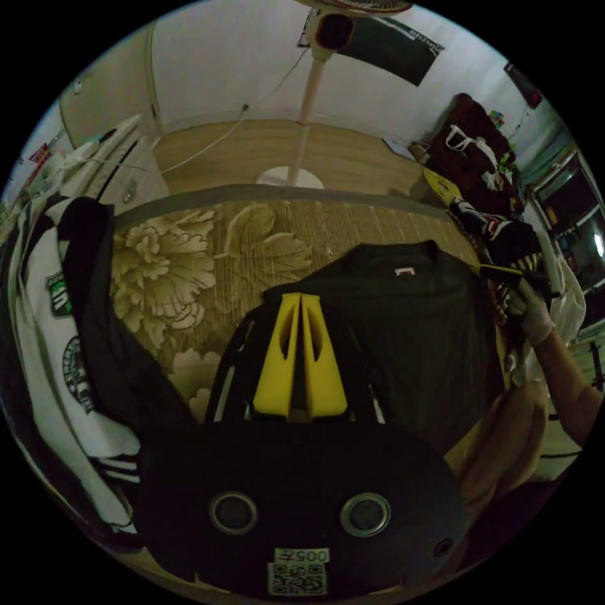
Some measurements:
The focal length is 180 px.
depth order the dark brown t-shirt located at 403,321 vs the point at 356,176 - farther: The point at 356,176.
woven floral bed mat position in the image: 186,270
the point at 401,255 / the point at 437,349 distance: 0.184 m.
